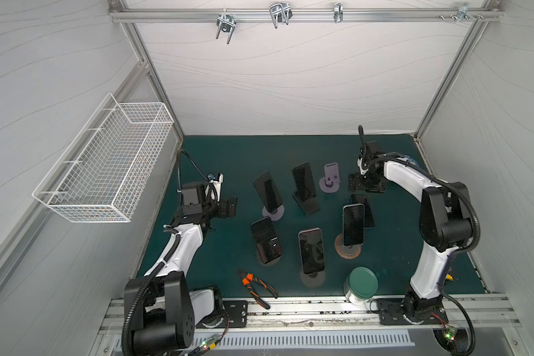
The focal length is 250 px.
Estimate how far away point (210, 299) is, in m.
0.63
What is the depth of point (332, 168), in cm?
98.9
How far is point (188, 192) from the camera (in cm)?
67.5
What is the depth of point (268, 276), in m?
0.82
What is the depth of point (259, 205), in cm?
89.2
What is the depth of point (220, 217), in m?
0.80
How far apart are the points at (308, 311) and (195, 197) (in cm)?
49.0
